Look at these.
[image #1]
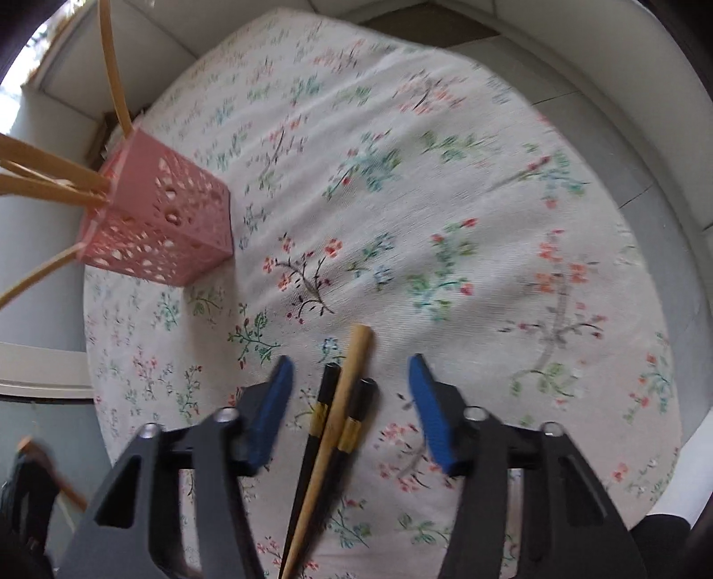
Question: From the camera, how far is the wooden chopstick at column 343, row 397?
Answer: 13.0 cm.

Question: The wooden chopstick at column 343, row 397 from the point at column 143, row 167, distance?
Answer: 17.2 cm.

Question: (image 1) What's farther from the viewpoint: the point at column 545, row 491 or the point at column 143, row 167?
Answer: The point at column 143, row 167.

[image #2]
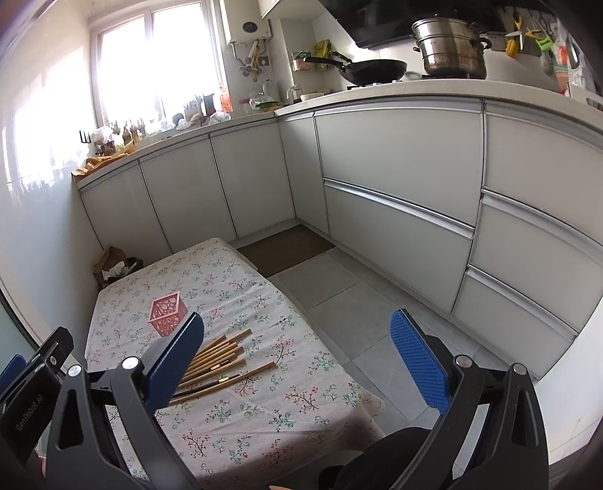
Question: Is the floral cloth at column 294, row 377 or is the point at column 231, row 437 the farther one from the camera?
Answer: The floral cloth at column 294, row 377.

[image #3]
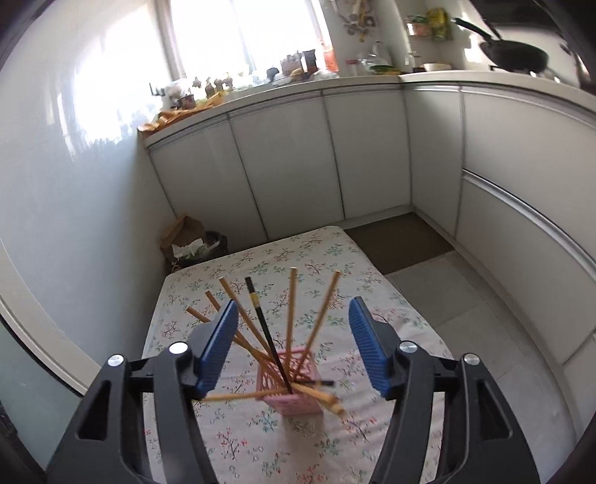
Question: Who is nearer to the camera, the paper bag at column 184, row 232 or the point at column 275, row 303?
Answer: The point at column 275, row 303.

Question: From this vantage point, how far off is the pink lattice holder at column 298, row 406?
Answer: 26.2 cm.

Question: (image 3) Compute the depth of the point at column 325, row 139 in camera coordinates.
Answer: 91.8 cm.

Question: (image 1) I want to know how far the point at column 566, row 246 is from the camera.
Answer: 10.4 cm.

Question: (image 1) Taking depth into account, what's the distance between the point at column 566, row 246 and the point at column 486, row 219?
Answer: 4.5 cm.

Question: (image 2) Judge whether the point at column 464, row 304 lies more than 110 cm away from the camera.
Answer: Nope.

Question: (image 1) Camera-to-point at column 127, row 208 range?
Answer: 10.0 cm.

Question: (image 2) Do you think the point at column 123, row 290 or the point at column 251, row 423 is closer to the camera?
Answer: The point at column 251, row 423.

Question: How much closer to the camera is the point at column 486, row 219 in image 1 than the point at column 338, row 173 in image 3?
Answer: 89.4 cm.

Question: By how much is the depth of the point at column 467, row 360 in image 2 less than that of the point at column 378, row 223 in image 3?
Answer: 114.9 cm.

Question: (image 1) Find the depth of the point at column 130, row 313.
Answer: 23.4 cm.

